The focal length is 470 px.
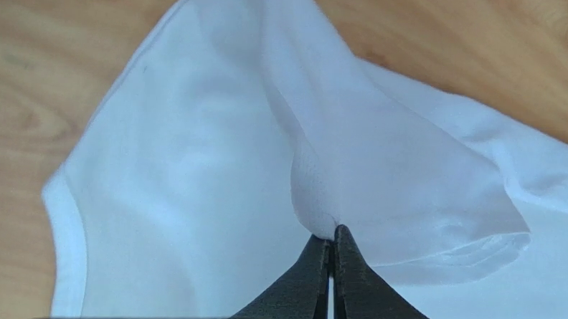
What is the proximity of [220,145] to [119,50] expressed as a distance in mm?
65

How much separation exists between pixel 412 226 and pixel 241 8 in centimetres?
15.3

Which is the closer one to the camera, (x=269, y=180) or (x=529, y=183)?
(x=269, y=180)

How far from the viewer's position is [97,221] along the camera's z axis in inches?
9.54

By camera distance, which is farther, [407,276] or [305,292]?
[407,276]

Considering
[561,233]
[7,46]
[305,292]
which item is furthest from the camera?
[561,233]

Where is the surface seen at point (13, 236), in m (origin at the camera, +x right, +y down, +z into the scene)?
(-0.130, 0.037, 0.237)

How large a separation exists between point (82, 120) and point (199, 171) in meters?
0.06

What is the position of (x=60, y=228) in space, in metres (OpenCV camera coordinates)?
(-0.109, 0.034, 0.239)

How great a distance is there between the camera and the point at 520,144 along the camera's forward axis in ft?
0.92

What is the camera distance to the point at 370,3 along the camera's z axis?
25.0cm

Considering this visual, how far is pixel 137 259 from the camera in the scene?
0.25 meters

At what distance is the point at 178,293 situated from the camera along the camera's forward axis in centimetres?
25.8

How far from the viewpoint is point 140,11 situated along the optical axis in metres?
0.23

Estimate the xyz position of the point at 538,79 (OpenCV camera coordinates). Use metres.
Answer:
(0.161, -0.051, 0.280)

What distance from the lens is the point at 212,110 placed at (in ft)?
0.79

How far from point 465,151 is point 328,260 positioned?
0.607 ft

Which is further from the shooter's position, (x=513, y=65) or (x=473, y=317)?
(x=473, y=317)

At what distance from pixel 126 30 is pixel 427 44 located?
15.8 centimetres

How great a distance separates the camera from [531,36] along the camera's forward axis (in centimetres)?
27.4

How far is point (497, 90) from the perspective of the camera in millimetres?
275

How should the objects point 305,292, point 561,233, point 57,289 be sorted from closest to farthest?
point 305,292, point 57,289, point 561,233

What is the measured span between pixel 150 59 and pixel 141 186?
6.2 cm
